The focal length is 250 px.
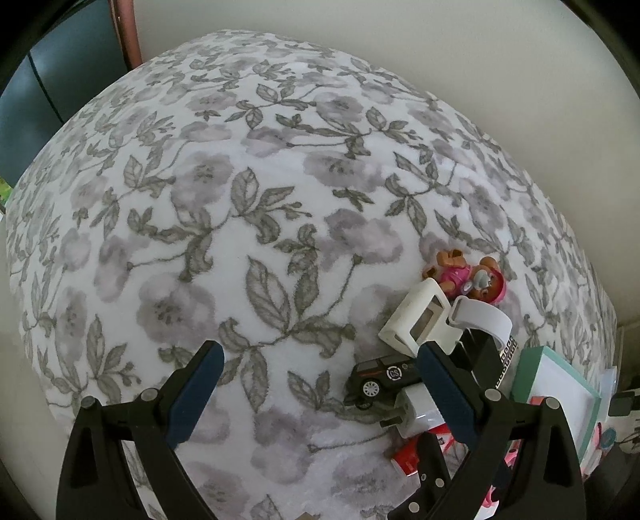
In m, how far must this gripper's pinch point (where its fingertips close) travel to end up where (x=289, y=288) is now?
0.06

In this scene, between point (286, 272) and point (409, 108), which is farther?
point (409, 108)

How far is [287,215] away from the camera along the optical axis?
196 mm

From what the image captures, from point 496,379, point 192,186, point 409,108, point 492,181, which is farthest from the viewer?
point 409,108

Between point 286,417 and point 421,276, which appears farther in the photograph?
point 421,276

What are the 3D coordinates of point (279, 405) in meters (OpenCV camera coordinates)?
(-0.028, 0.090, 0.152)

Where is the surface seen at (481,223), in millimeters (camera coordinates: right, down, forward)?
(176, -57, 222)

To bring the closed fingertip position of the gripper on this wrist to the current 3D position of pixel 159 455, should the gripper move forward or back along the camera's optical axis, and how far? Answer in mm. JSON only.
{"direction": "back", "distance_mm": 90}

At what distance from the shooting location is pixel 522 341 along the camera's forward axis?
189 millimetres

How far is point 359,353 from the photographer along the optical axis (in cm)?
17.0

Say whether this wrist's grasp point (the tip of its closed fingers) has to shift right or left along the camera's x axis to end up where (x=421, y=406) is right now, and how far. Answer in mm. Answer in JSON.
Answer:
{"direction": "right", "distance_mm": 64}

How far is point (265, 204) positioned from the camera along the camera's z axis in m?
0.20

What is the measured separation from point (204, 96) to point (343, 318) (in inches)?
13.05

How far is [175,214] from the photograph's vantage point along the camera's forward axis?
18.5cm

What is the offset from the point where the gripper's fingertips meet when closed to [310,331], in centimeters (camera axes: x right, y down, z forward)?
(-0.6, 0.5, 4.1)

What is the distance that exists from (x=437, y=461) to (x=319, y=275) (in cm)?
15.8

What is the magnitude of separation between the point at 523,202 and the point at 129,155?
523 mm

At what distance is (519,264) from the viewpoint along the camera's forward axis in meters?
0.21

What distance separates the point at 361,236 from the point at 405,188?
7.7cm

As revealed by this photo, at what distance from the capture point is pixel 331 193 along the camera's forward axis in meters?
0.21

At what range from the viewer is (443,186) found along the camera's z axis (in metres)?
0.23

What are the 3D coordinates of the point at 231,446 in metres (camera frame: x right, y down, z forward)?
(-0.063, 0.123, 0.137)

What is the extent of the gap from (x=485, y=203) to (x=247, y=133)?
0.925 ft

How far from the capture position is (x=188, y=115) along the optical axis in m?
0.23

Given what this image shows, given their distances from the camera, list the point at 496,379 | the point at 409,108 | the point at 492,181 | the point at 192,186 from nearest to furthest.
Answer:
the point at 496,379 → the point at 192,186 → the point at 492,181 → the point at 409,108

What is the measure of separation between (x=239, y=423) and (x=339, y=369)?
0.08 m

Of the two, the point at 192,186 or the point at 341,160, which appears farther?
the point at 341,160
